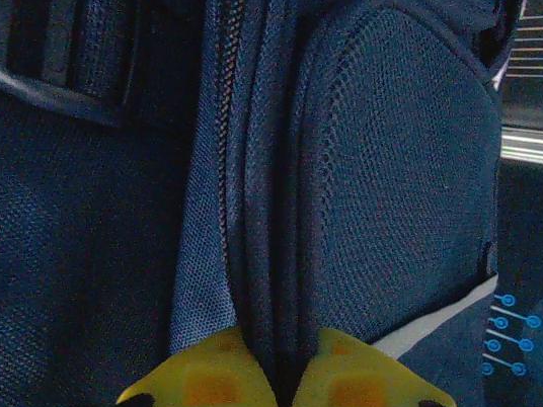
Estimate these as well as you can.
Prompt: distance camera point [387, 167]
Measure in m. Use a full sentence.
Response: The distance from the camera to point [387, 167] is 0.109 m.

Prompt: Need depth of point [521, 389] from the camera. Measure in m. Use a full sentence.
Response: Point [521, 389] sits 0.564 m from the camera.

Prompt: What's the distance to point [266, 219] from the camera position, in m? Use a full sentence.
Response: Point [266, 219] has a depth from the camera of 0.077 m.

